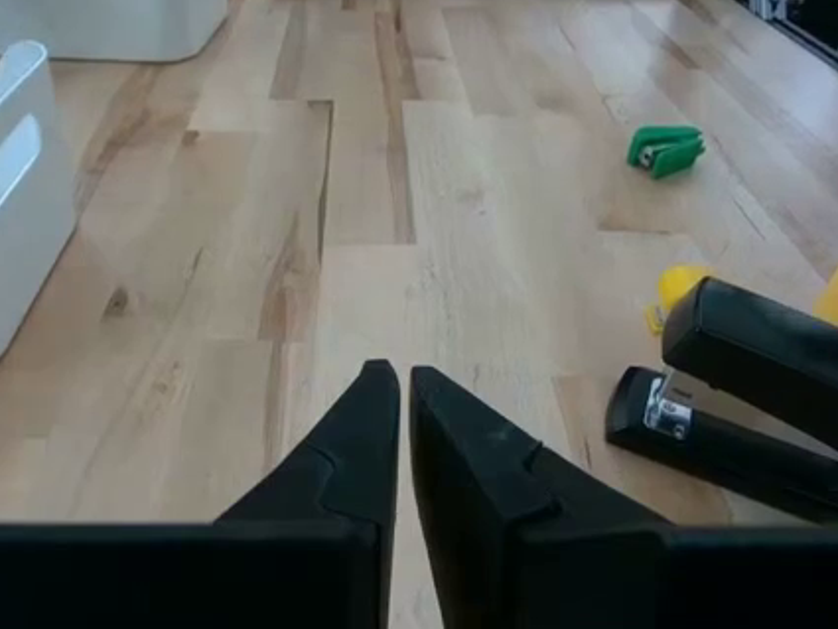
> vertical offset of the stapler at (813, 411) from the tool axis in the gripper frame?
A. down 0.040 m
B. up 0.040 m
A
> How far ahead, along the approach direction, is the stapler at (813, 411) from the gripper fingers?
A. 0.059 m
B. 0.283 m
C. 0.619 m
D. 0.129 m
A
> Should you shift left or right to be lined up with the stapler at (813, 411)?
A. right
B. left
A
